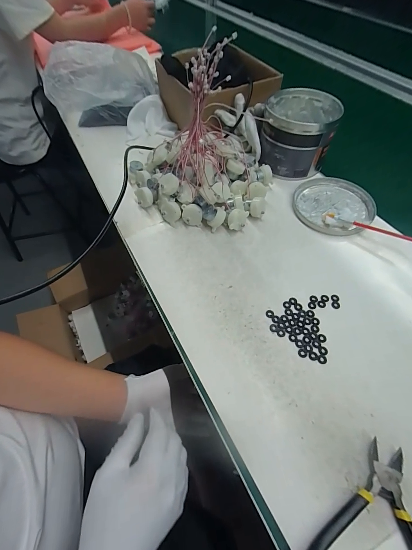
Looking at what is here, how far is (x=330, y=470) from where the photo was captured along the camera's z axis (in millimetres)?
242

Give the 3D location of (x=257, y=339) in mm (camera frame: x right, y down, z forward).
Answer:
(64, 79, 315)

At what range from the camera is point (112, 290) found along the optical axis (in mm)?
1081

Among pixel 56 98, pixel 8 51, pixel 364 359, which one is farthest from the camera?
pixel 8 51

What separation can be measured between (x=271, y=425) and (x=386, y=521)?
0.377 ft

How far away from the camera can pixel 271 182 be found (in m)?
0.465

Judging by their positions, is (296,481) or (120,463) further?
(120,463)

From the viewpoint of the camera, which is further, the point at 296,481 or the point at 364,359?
the point at 364,359

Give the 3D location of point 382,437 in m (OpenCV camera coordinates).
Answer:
(0.175, 0.161, 0.253)

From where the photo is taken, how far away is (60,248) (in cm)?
129.1

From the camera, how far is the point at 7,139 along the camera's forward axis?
85.6 centimetres

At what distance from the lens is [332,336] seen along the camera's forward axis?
1.030 ft

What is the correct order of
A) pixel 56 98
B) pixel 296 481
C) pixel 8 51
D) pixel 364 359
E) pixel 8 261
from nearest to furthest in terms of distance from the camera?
pixel 296 481, pixel 364 359, pixel 56 98, pixel 8 51, pixel 8 261

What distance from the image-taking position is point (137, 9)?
84.7 centimetres

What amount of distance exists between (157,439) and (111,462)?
2.03 inches

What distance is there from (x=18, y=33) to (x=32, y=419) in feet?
3.048

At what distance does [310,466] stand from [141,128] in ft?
2.148

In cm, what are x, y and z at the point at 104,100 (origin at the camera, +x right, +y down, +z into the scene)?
(-21.5, -36.8, 54.0)

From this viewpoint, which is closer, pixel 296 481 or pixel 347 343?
pixel 296 481

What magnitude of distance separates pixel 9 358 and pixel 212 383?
270 mm

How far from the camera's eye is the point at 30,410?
0.334 metres

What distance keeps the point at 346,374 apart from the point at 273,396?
0.289 feet

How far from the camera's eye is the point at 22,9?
65.9cm
